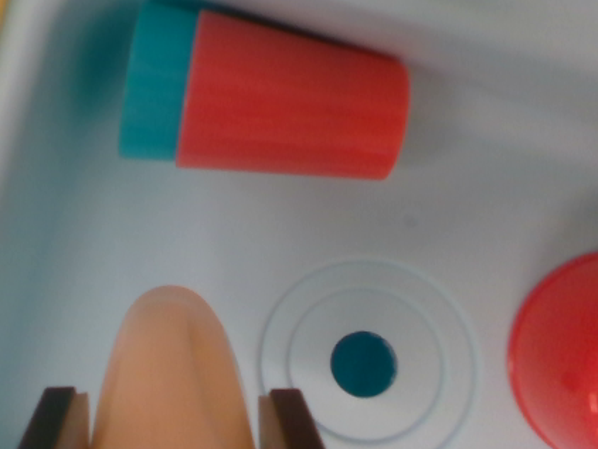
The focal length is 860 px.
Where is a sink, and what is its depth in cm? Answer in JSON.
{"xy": [43, 244], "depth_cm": 23.5}
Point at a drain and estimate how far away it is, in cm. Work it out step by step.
Position in the image: (366, 363)
Opposite edges: (261, 359), (474, 359)
Span in pixels = 474 - 261 = 213 px
Actual span ≈ 5.7 cm
Depth = focal length * actual span / span in pixels = 860 * 5.7 / 213 = 23.0 cm
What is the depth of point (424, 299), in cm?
23.9
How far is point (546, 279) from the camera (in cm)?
23.3
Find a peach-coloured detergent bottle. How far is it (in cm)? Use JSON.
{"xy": [173, 371], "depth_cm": 15.0}
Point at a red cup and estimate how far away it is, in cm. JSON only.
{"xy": [574, 357], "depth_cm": 20.6}
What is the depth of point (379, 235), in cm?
24.0
